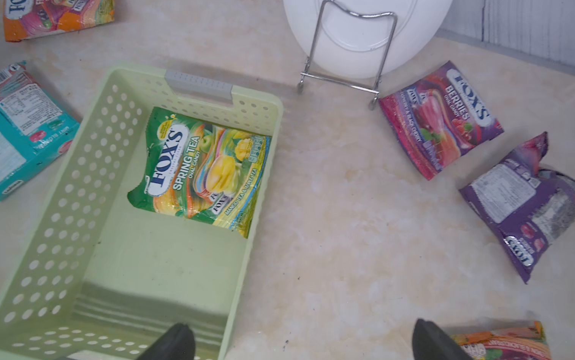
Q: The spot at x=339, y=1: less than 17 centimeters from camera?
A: No.
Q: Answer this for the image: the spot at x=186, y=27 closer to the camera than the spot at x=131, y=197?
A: No.
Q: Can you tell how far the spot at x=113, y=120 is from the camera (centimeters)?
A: 32.9
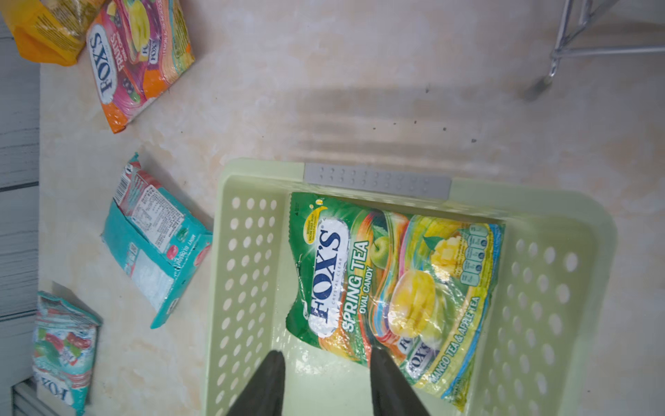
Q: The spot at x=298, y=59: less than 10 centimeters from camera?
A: No.
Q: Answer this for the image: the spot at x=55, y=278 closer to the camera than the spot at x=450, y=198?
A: No.
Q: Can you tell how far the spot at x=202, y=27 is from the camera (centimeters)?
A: 26.8
